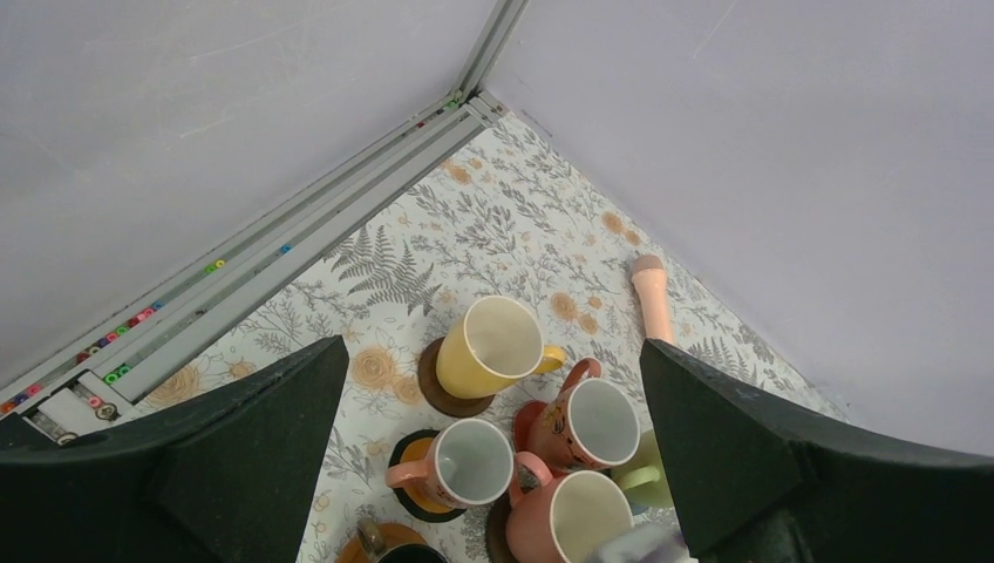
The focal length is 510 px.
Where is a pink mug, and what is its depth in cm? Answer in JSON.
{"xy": [564, 431], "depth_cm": 45.1}
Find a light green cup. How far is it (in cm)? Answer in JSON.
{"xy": [640, 475], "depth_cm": 47.4}
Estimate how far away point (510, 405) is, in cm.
55.0
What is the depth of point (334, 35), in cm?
42.8
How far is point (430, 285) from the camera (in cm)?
57.5
